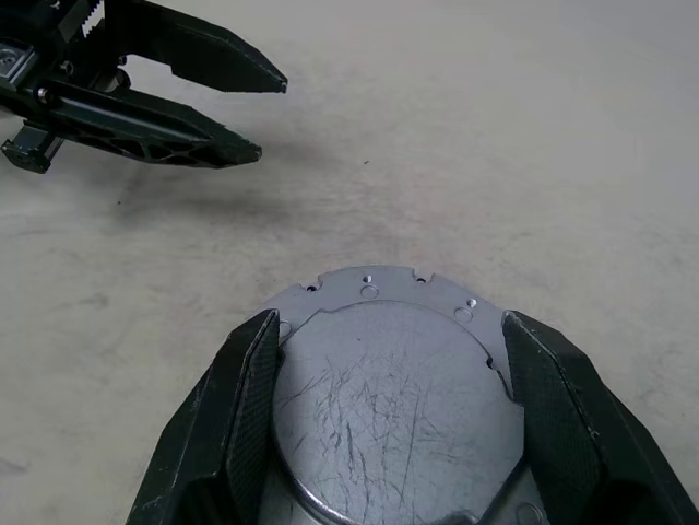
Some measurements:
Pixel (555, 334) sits 91 millimeters from the camera.
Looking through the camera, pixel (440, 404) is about 94 millimeters away.
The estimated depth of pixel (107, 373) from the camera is 125 millimeters.
